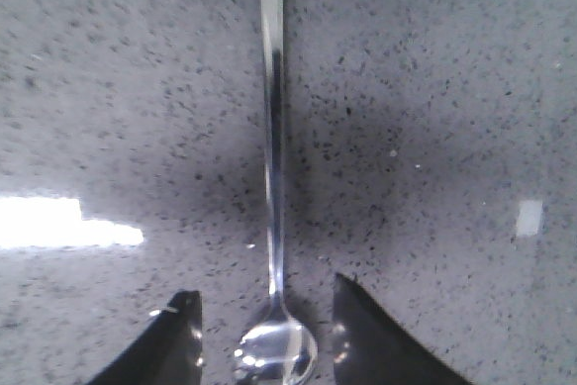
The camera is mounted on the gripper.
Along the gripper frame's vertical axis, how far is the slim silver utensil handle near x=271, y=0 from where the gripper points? 7.4 centimetres up.
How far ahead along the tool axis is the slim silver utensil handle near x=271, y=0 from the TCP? 10.4 centimetres.
